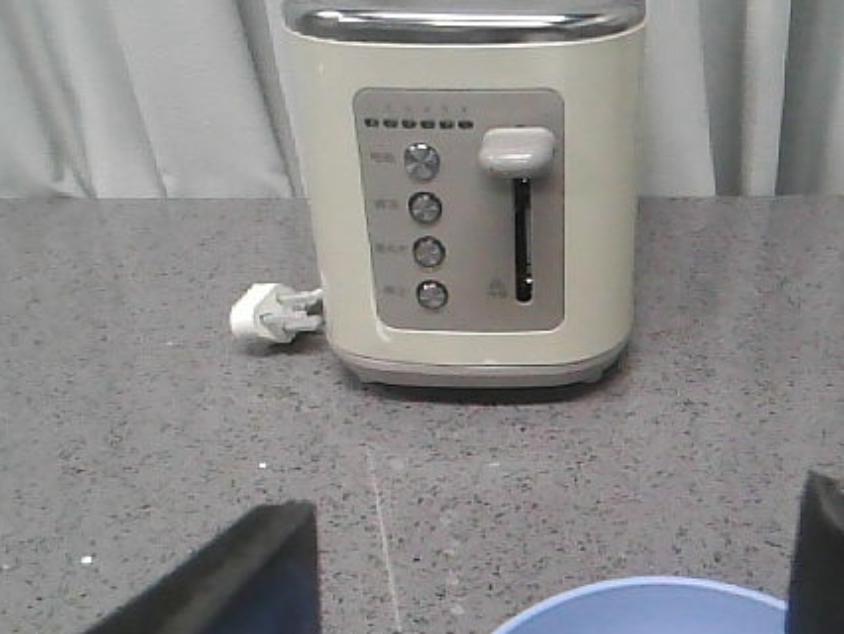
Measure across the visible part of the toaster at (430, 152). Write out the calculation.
Real size: about 14.1 cm
Edges: (300, 152), (636, 152)
Size in pixels = 636 - 300 = 336 px
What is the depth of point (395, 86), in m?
0.376
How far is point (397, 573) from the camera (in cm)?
36.9
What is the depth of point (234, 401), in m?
0.467
